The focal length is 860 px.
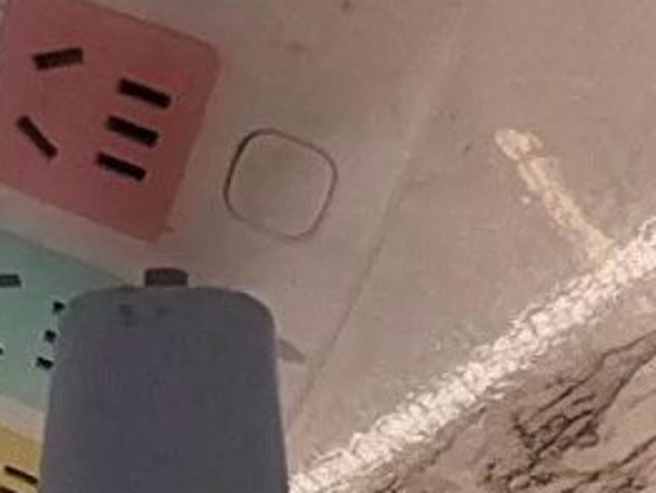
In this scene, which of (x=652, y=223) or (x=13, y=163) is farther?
(x=652, y=223)

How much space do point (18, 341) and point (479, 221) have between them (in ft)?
0.29

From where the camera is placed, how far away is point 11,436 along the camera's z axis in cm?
15.5

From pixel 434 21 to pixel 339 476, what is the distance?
111 mm

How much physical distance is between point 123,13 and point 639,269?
0.11 meters

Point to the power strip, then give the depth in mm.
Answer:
(421, 51), 120 mm

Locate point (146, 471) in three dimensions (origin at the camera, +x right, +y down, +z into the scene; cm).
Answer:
(-1.8, 2.3, 8.5)

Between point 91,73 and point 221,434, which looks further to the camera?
point 91,73

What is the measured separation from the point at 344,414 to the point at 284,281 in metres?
0.06

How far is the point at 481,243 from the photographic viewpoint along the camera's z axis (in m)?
0.17

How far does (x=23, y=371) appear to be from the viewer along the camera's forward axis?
14.9 centimetres

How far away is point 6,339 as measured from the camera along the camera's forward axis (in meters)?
0.15

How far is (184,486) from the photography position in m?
0.08

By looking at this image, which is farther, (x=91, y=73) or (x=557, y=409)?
(x=557, y=409)

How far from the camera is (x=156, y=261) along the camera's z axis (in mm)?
137

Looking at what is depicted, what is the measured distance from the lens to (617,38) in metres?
0.15

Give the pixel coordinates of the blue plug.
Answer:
(164,464)

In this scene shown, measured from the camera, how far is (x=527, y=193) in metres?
0.16

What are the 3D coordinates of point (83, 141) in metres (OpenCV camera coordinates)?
(-0.037, -0.016, 0.129)
